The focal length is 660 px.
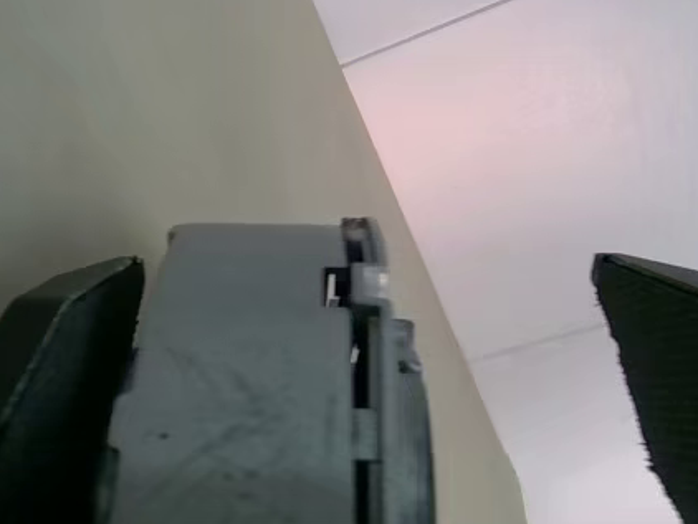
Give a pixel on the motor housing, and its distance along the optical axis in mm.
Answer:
(267, 432), 71 mm

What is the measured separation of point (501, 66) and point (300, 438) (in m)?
0.597

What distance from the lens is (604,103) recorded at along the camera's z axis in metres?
0.631

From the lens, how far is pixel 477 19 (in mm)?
587

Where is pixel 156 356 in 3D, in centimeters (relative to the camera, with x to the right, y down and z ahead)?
(-2.3, 1.1, 7.8)

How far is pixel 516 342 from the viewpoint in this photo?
2.520 ft

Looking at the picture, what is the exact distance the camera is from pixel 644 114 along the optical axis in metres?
0.637

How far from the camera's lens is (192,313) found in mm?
84

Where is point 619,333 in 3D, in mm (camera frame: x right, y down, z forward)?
(39, 10, 100)

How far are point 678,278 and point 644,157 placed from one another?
0.635 meters

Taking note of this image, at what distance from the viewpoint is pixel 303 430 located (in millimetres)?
71

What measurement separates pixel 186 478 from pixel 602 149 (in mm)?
659

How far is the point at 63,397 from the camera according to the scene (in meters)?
0.071

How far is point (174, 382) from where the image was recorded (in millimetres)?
75

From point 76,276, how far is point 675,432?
0.079 metres

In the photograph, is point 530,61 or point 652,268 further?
point 530,61

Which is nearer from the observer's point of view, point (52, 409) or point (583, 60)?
point (52, 409)

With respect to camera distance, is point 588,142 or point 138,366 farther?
point 588,142
